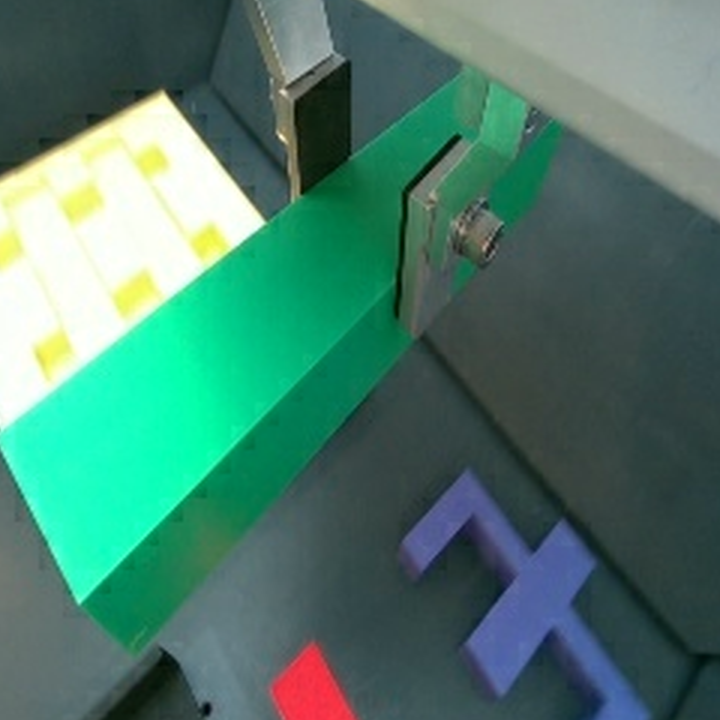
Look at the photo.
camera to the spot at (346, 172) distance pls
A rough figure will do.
0.17 metres, roughly.
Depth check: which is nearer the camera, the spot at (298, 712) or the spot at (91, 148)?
Looks like the spot at (298, 712).
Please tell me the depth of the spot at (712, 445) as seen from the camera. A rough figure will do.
Approximately 0.32 metres.
